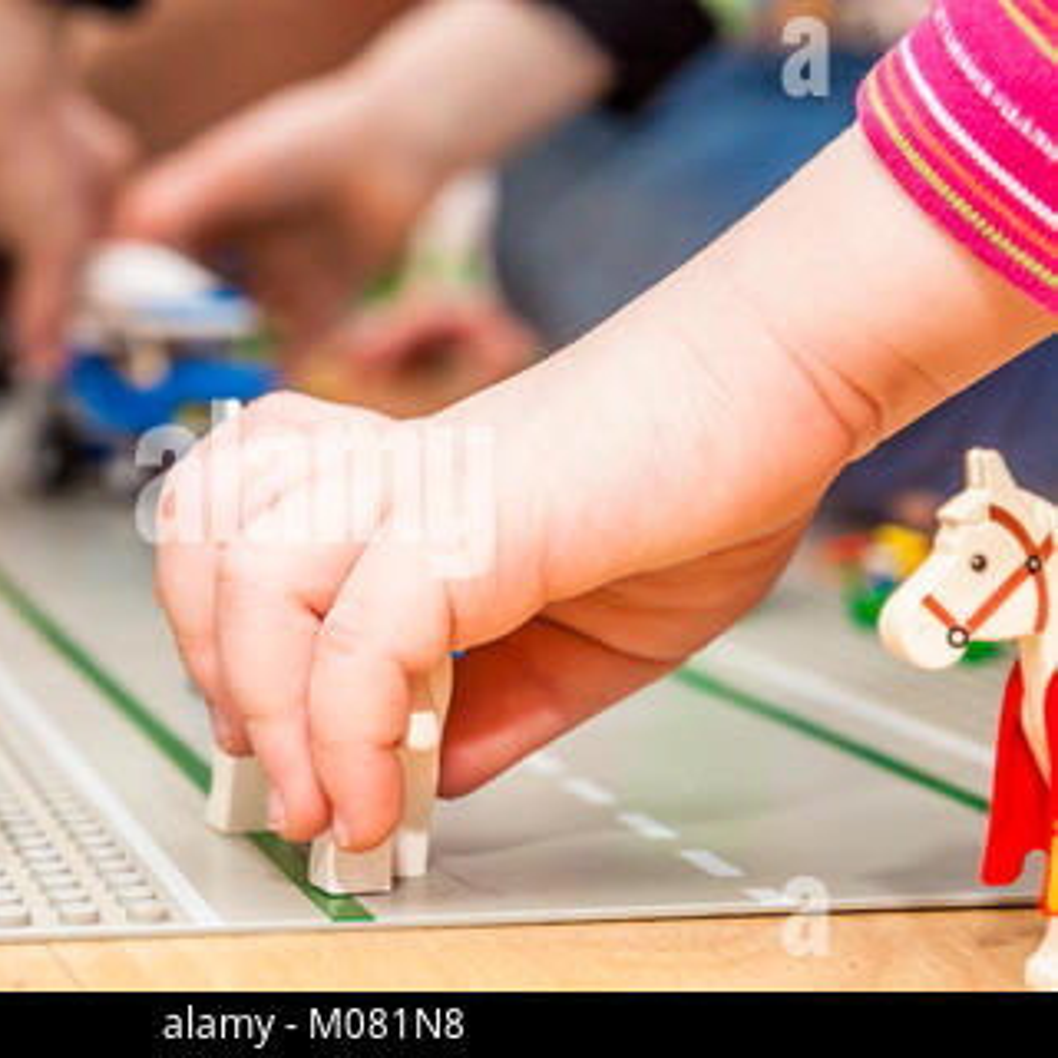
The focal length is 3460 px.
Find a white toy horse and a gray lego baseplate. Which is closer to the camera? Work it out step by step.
White toy horse: pixel (322, 854), depth ≈ 50.2 cm
Gray lego baseplate: pixel (133, 742), depth ≈ 59.4 cm
Compare the depths: 50.2 < 59.4
Answer: white toy horse
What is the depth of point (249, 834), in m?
0.527
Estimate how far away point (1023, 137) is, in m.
0.456
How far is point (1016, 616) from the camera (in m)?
0.468
